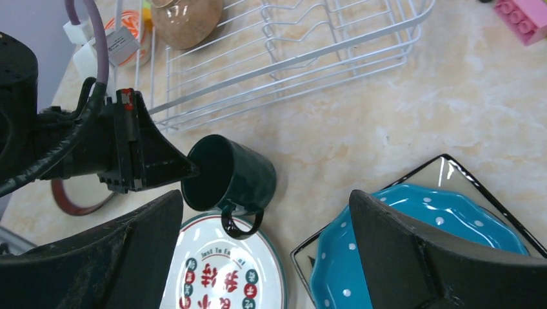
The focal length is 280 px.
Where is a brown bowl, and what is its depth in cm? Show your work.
Position in the image: (186, 19)
Edges: (153, 25), (217, 25)
Size in the image = 217 − 153 = 64 px
Real size ≈ 10.3 cm
Depth = focal length × real size ÷ size in the image = 280 × 10.3 ÷ 64 = 45.1 cm
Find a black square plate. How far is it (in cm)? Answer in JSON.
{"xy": [452, 170], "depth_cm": 29.0}
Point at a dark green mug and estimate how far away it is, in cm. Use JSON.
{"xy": [240, 179], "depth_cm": 30.5}
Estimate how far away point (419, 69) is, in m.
0.352
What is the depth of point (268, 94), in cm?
42.5
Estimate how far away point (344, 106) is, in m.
0.375
